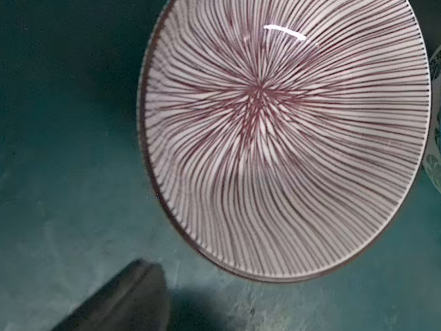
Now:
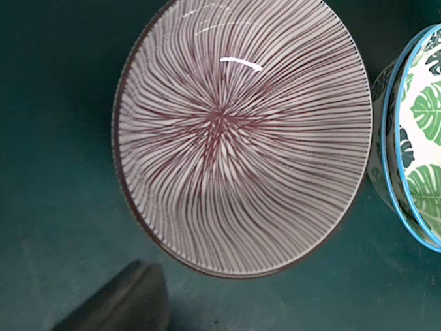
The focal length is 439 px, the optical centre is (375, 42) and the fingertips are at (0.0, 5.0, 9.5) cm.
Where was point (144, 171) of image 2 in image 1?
[176, 151]
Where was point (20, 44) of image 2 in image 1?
[36, 2]
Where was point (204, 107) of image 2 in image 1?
[242, 79]
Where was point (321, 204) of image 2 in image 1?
[371, 195]
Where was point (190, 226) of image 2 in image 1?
[225, 214]
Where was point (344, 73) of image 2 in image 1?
[398, 47]
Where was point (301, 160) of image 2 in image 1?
[347, 142]
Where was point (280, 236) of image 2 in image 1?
[324, 229]
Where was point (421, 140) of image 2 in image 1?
out of view
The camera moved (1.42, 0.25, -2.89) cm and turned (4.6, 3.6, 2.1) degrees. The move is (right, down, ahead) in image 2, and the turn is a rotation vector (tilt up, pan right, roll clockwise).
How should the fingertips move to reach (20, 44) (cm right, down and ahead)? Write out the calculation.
In image 1: (36, 2)
Lens distortion: small
Corrected for the turn = (36, 2) rotated by (-4.6, -3.6, -2.1) degrees = (-10, 50)
Parallax in x = -10 − 20 = -30 px
Pixels from centre = -10 − 375 = -385 px
Depth = (focal length × move right − pixels from centre × move ahead) ÷ parallax = (439 × 1.42 − (-385) × (-2.89)) ÷ (-30) = (623.38 − 1112.65) ÷ (-30) = -489.27 ÷ (-30) = 16.3 cm
Right of the camera = (x − centre x) × depth ÷ focal length = (20 − 375) × 16.3 ÷ 439 = -13.2 cm
Down from the camera = (y − centre y) × depth ÷ focal length = (44 − 42) × 16.3 ÷ 439 = 0.1 cm
Offset = (right, down, depth) − fingertips = (-13.2, 0.1, 16.3) − (0.0, 5.0, 9.5) = (-13.2, -4.9, 6.8) cm
Would the fingertips close on that exact spot? no
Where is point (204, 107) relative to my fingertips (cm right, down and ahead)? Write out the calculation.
In image 1: (242, 79)
Lens distortion: small, but non-square pixels can throw off triangulation
Depth by eye ≈ 20.2 cm
Right of the camera ≈ -7.9 cm
Down from the camera ≈ 2.8 cm
Offset = (right, down, depth) − fingertips = (-7.9, 2.8, 20.2) − (0.0, 5.0, 9.5) = (-7.9, -2.2, 10.7) cm
Would the fingertips close on that exact spot? no
